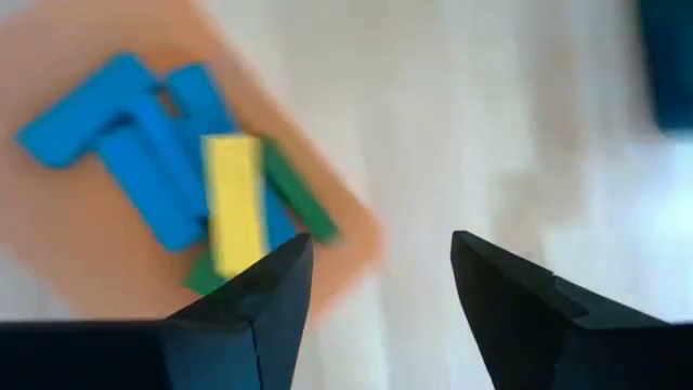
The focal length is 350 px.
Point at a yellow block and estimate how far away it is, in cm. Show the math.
Pixel: (234, 171)
Edge pixels: (209, 207), (262, 204)
Size in the image = √((262 − 209)² + (207 − 204)²) = 53 px
Physical size ≈ 2.7 cm
Depth = focal length × physical size / size in the image = 350 × 2.7 / 53 = 17.8 cm
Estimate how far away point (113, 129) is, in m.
0.20
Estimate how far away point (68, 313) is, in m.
0.20
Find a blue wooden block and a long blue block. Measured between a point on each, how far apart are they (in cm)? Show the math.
Blue wooden block: at (155, 124), depth ≈ 19.2 cm
Long blue block: at (59, 135), depth ≈ 18.5 cm
Offset across the image ≈ 4.9 cm
Depth offset = 19.2 − 18.5 = 0.7 cm
Total distance = √(offset across the image² + depth offset²) = √(4.9² + 0.7²) = 4.9 cm
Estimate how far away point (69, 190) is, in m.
0.20
